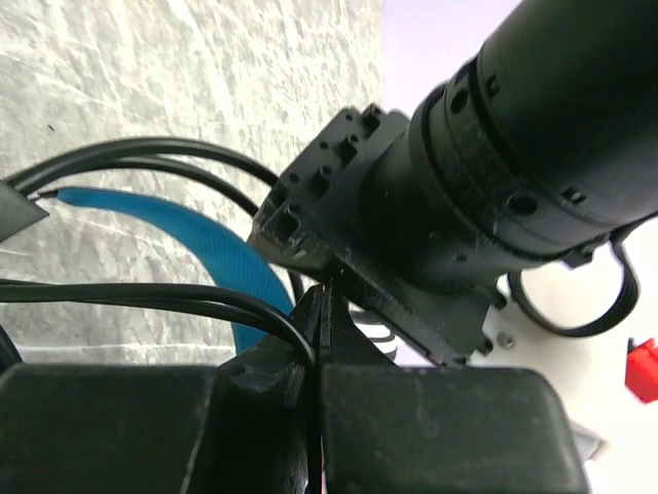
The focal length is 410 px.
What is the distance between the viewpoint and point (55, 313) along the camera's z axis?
241mm

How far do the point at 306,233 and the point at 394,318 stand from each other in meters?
0.042

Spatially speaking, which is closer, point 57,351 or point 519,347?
point 519,347

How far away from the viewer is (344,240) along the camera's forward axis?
130 millimetres

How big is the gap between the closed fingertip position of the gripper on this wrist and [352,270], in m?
0.026

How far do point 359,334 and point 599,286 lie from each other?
113 mm

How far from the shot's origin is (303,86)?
18.62 inches

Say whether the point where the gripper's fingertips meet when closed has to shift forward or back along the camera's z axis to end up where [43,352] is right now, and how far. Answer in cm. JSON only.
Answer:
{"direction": "forward", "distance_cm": 8.7}

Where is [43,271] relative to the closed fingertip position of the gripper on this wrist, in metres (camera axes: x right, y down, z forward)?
(-0.166, -0.003, 0.084)

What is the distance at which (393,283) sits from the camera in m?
0.132

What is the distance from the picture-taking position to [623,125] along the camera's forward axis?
7.0 cm

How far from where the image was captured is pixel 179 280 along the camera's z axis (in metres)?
0.325

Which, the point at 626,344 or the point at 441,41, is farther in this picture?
the point at 441,41

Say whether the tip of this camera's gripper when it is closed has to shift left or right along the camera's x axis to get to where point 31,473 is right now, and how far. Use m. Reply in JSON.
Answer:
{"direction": "left", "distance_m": 0.017}

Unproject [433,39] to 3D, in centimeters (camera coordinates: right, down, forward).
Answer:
(15.7, -33.3, 65.1)

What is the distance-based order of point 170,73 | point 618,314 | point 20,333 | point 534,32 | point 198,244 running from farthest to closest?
point 170,73 → point 20,333 → point 198,244 → point 618,314 → point 534,32

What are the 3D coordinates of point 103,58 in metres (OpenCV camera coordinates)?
(-0.151, -0.120, 0.258)

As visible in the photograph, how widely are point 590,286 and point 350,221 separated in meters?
0.099

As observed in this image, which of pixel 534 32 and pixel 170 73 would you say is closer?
pixel 534 32

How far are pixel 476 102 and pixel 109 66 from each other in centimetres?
26.2

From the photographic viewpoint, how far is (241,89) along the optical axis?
1.238 ft

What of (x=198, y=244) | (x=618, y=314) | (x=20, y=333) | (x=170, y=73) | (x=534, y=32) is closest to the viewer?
(x=534, y=32)

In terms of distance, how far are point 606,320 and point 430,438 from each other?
139 millimetres

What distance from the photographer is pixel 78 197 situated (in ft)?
0.431

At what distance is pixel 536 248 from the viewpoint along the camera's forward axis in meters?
0.105

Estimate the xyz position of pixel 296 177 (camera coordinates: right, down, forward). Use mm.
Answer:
(-14, -23, 138)

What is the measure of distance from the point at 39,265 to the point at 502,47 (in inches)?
10.21
